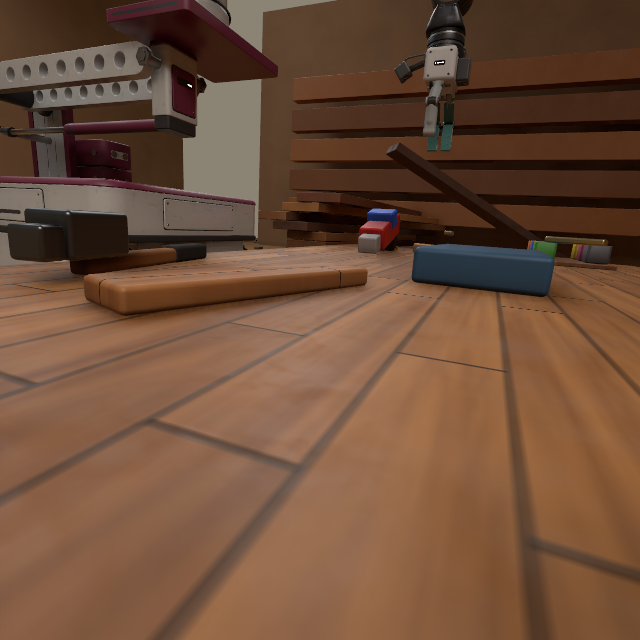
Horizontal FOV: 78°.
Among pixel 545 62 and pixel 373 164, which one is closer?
pixel 545 62

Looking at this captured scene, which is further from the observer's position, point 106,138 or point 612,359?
point 106,138

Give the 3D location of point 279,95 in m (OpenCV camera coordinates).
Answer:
(-0.290, -1.610, 2.828)

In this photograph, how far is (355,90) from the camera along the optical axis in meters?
2.361

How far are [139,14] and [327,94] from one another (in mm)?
1891

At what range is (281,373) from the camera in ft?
0.622

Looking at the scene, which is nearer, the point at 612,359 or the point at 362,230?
the point at 612,359

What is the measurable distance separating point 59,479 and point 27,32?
3216 mm

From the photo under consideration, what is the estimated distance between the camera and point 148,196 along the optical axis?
2.607 feet

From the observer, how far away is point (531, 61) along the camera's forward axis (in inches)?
78.82

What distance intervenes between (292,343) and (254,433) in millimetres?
106

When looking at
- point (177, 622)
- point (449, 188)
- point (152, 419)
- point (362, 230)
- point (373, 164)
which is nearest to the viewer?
point (177, 622)

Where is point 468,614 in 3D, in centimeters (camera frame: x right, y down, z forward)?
(2.8, 5.6, 7.5)

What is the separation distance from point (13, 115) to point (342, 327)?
293.8 cm

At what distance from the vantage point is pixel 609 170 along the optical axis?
2179mm

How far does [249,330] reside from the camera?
260 millimetres

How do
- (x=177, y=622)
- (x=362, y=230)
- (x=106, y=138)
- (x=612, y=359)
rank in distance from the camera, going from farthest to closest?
(x=106, y=138)
(x=362, y=230)
(x=612, y=359)
(x=177, y=622)

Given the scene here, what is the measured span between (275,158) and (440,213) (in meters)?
1.341

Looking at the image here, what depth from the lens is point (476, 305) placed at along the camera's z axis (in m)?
0.404

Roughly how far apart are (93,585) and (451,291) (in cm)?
47.1

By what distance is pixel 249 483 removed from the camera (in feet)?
0.357

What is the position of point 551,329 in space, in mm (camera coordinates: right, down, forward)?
(186, 8, 317)

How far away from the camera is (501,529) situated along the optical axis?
0.098 m
